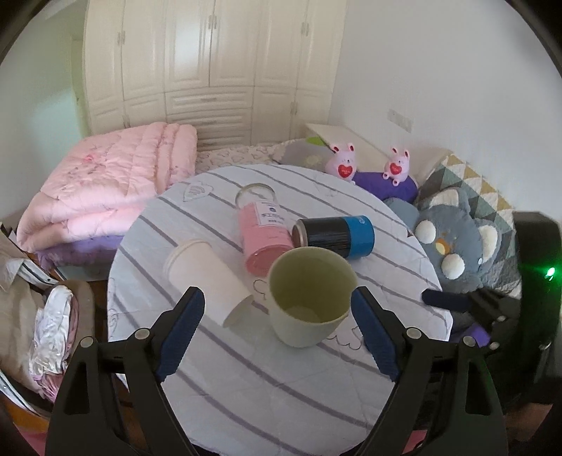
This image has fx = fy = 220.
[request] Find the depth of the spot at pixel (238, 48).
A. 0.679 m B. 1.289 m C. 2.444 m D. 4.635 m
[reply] B. 1.289 m
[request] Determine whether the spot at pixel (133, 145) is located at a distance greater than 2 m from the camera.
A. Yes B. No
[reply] B. No
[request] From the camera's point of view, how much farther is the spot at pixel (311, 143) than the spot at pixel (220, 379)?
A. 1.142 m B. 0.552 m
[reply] A. 1.142 m
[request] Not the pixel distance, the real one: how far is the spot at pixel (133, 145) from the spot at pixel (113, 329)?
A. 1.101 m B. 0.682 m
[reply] A. 1.101 m
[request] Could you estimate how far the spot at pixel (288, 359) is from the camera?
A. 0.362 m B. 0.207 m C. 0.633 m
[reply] B. 0.207 m
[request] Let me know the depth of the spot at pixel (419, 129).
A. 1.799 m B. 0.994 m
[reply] B. 0.994 m
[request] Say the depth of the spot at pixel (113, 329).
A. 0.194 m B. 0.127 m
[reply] A. 0.194 m
